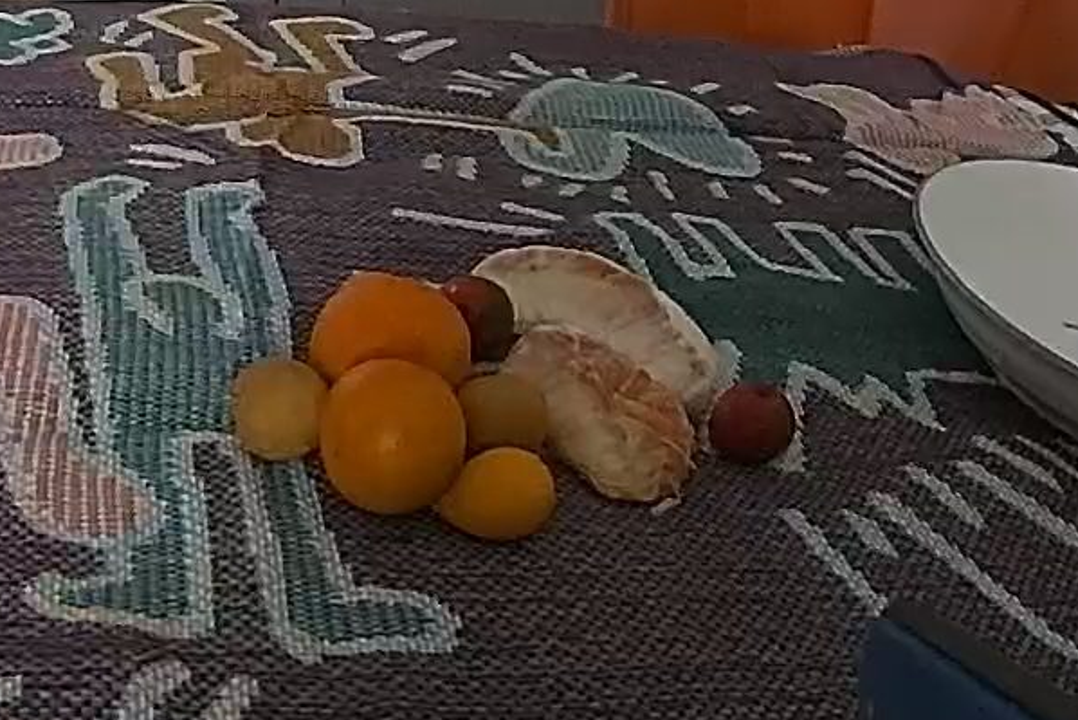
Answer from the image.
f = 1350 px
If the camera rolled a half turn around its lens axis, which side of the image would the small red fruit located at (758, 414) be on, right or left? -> Left
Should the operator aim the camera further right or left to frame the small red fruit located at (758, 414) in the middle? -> Right
